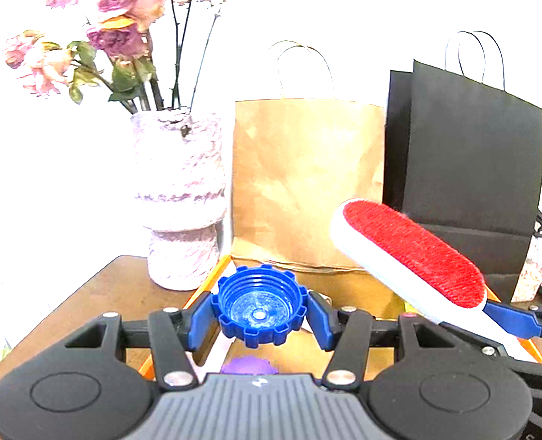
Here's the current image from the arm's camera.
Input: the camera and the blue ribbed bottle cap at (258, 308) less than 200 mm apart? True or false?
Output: true
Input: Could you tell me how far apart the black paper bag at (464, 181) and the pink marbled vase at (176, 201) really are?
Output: about 359 mm
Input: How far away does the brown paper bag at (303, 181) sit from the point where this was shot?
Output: about 354 mm
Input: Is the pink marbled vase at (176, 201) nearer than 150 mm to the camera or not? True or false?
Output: false
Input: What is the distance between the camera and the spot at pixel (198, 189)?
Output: about 323 mm
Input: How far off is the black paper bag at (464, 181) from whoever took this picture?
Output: about 288 mm
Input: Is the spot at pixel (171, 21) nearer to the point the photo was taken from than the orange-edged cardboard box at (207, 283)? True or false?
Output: false
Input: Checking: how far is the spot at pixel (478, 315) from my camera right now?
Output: about 133 mm
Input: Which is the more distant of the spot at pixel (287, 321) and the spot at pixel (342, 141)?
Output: the spot at pixel (342, 141)
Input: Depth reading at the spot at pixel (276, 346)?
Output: about 277 mm
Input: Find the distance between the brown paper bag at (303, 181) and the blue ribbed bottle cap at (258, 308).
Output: about 234 mm
